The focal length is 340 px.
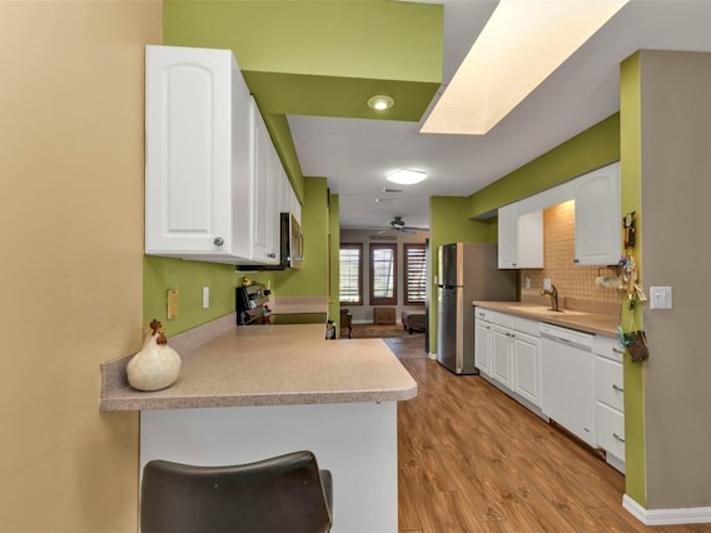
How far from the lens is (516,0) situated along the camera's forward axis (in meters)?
1.71

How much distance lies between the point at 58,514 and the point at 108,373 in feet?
1.20

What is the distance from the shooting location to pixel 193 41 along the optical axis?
1.41m

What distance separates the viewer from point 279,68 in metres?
1.43

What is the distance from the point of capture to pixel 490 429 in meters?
2.80

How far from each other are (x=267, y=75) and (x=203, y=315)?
1.25 m

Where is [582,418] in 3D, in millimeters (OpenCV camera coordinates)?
(1636, 1093, 2412)

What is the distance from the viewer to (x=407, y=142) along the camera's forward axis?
9.85 feet

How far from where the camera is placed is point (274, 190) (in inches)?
84.5

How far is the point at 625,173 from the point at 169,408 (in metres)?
2.42

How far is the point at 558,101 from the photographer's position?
2.26 meters

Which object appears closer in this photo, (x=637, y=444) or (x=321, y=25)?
(x=321, y=25)

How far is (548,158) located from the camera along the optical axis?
3.19 metres

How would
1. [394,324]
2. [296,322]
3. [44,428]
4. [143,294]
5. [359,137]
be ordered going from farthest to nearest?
[394,324] → [296,322] → [359,137] → [143,294] → [44,428]

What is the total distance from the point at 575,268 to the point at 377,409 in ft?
9.80

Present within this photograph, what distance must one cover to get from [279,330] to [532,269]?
330 cm

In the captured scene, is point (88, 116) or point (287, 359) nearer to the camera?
point (88, 116)

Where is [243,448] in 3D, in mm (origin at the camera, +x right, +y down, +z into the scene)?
(-404, 661, 1260)

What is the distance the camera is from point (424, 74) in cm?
145

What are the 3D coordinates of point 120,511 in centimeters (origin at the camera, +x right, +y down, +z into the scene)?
(-79, 82, 118)

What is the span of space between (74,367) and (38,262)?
0.32 m

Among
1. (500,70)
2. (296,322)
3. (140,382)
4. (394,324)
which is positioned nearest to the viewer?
(140,382)
